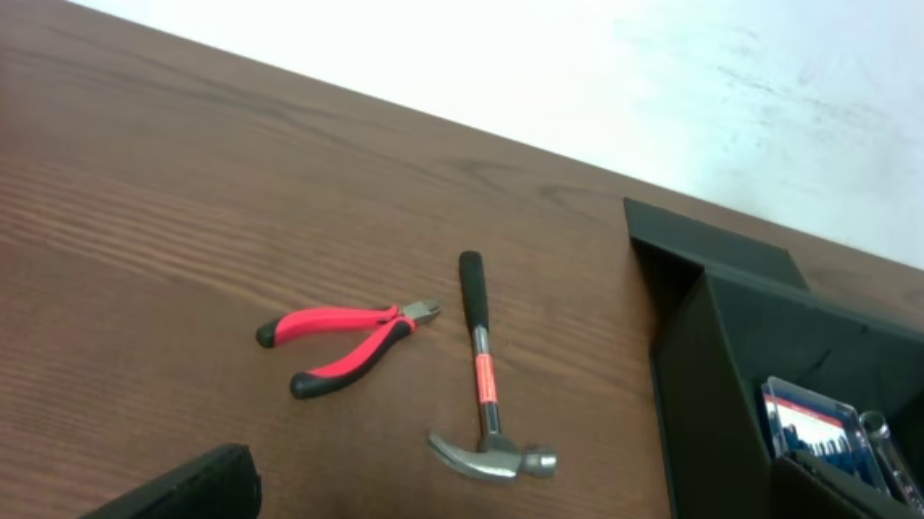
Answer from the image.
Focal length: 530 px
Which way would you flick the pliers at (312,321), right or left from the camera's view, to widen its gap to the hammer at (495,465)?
Left.
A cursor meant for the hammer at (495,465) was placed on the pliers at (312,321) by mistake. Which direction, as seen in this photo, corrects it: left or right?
Right.
